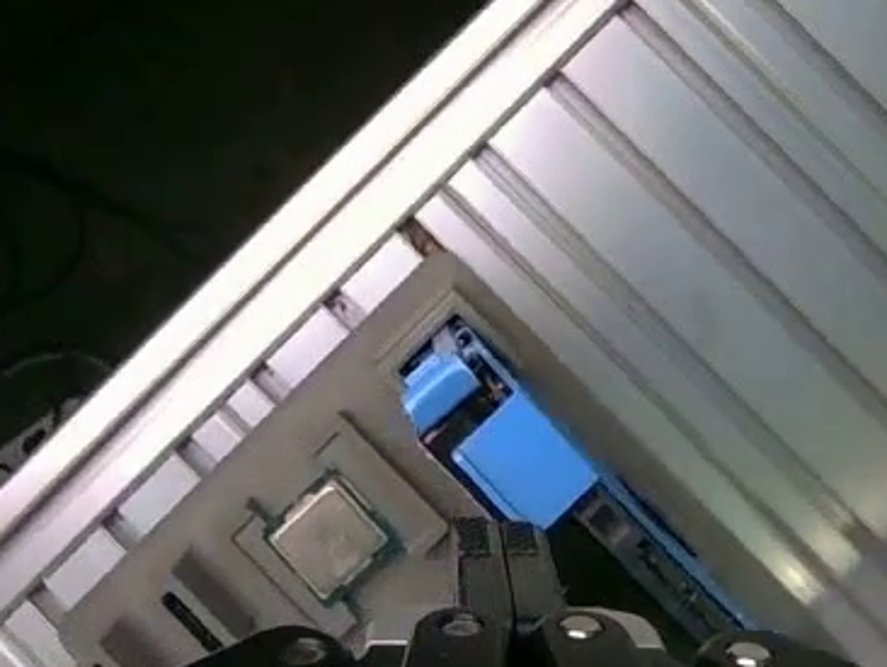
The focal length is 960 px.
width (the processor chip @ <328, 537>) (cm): 3
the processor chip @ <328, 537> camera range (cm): 34
